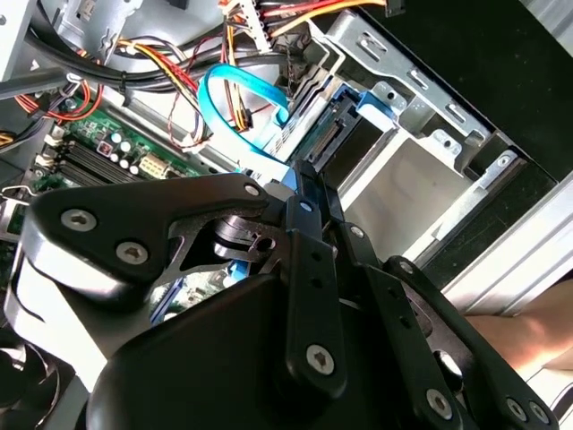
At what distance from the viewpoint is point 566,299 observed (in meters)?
0.414

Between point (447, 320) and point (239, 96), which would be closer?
point (447, 320)

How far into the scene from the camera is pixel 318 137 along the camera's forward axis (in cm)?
16.9

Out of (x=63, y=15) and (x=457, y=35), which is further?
(x=63, y=15)

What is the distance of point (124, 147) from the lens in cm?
29.4

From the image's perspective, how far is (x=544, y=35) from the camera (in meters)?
0.130

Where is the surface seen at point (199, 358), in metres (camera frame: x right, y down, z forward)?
(-0.015, 0.026, 0.063)

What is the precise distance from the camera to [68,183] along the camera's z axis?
0.316 m

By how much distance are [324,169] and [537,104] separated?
0.091 meters

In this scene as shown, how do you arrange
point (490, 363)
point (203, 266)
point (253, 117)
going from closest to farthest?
point (490, 363) < point (203, 266) < point (253, 117)

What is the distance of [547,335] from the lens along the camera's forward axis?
1.360 ft

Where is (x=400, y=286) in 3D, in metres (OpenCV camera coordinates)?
(0.032, 0.020, 0.099)

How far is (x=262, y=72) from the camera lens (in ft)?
0.952

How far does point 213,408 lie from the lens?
57mm

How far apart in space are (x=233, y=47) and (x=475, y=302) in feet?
1.246

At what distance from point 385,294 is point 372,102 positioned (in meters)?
0.092

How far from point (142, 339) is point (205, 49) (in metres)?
0.231

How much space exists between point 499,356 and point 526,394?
1.1cm

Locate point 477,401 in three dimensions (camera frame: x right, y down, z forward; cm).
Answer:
(4.6, 4.5, 8.4)

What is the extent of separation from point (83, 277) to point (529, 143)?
16.8cm

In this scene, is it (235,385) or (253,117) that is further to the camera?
(253,117)

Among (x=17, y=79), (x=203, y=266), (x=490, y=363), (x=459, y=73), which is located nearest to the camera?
(x=490, y=363)

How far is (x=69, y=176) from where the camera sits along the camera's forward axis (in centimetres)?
30.6
